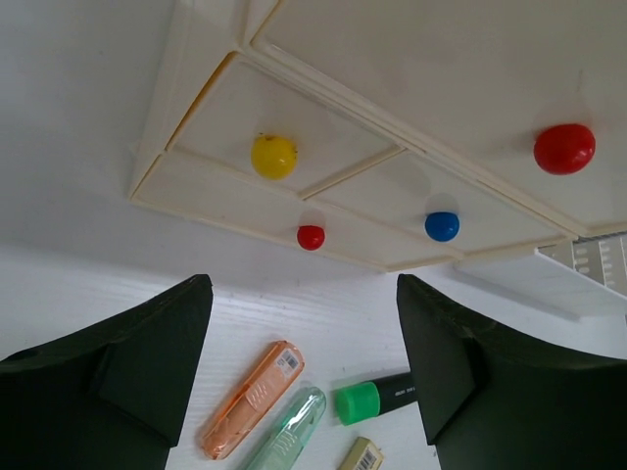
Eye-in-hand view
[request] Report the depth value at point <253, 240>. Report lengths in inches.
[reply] ~11.1 in
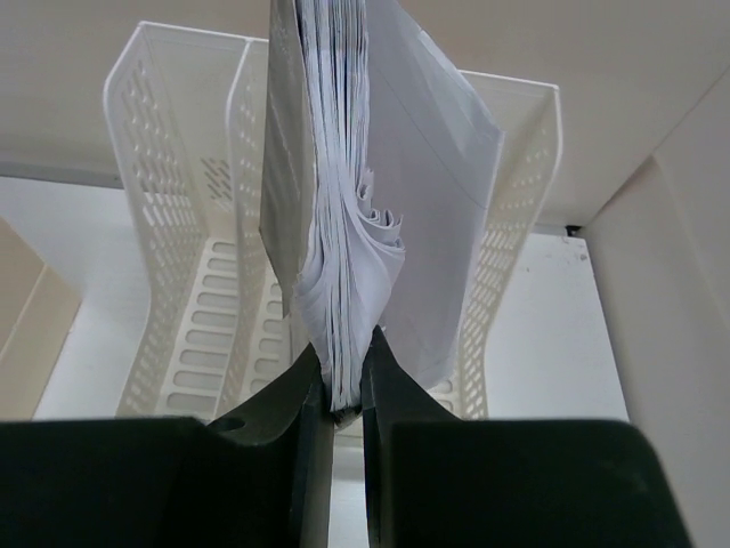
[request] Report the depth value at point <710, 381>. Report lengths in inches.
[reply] ~16.4 in
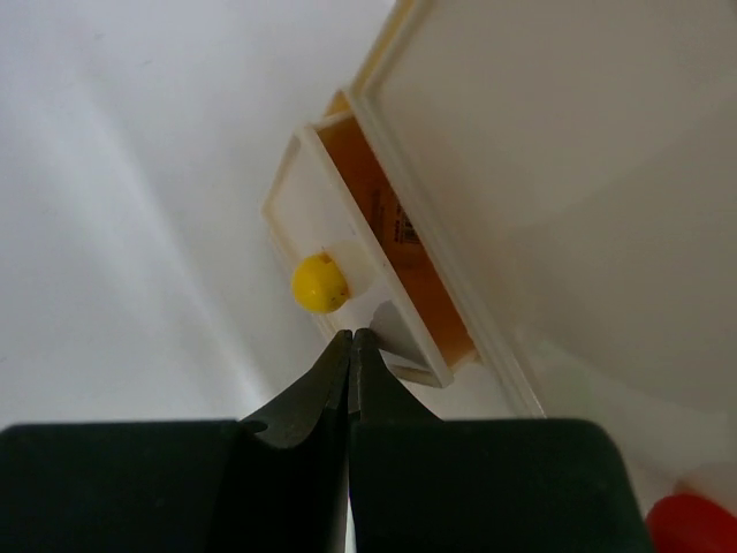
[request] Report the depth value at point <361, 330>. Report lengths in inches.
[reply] ~5.5 in
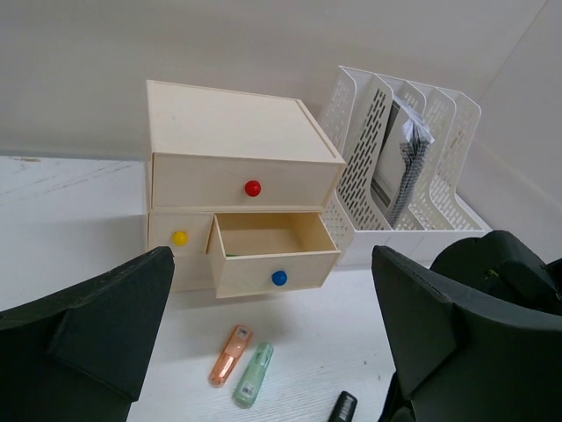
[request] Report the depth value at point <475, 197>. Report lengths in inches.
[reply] ~37.5 in
